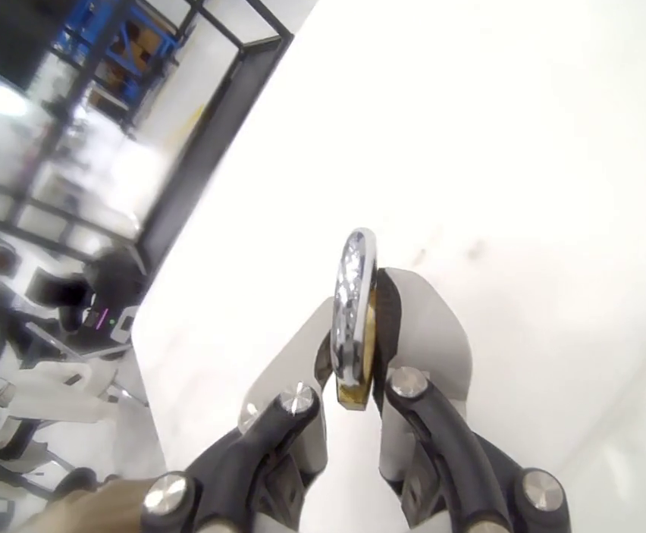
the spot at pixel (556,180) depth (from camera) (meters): 0.141
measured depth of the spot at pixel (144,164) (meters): 3.070
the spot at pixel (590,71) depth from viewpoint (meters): 0.149
